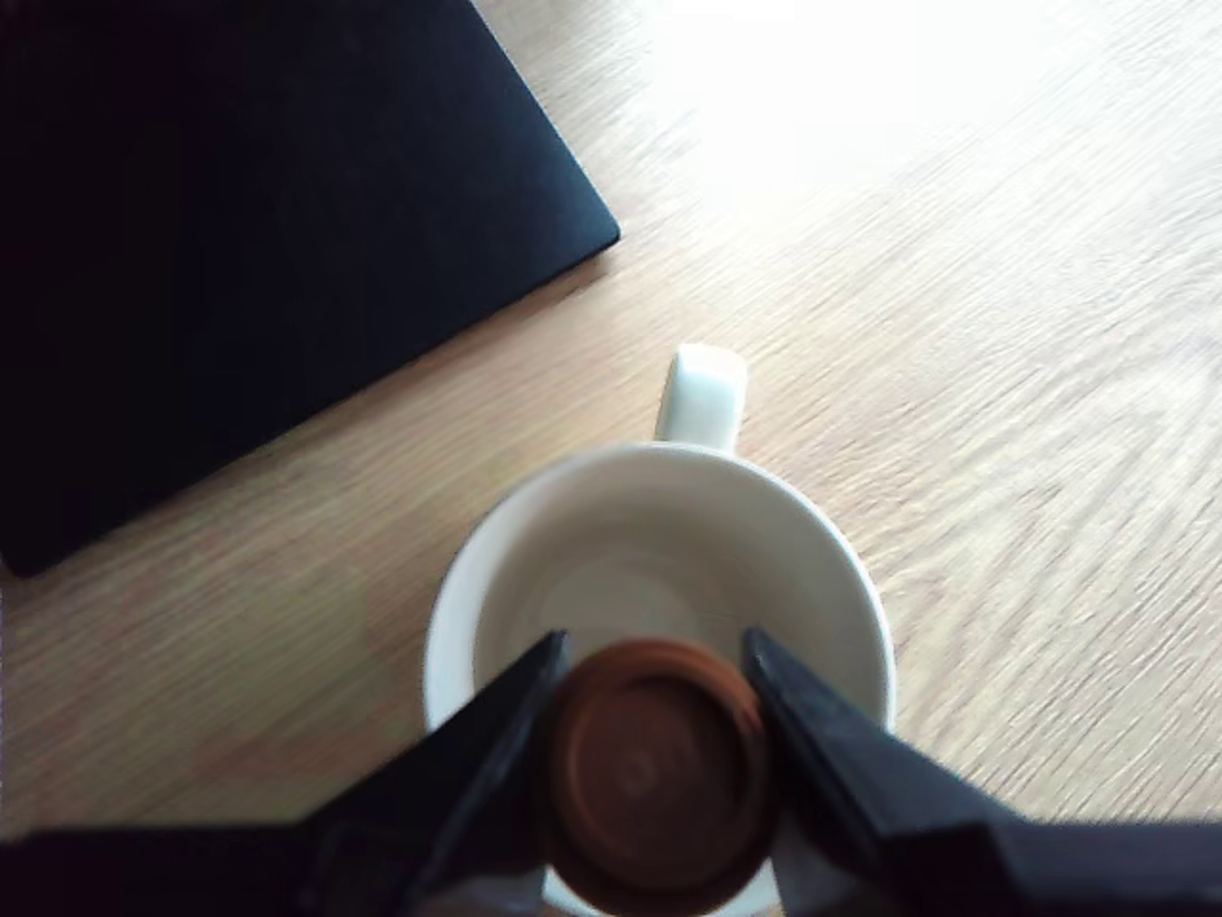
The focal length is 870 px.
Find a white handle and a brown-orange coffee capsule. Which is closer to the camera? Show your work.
White handle: at (701, 396), depth ≈ 17.0 cm
Brown-orange coffee capsule: at (659, 774), depth ≈ 9.4 cm
Depths: 9.4 < 17.0
Closer: brown-orange coffee capsule
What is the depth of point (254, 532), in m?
0.229
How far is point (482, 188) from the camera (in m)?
0.243
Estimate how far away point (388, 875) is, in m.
0.066
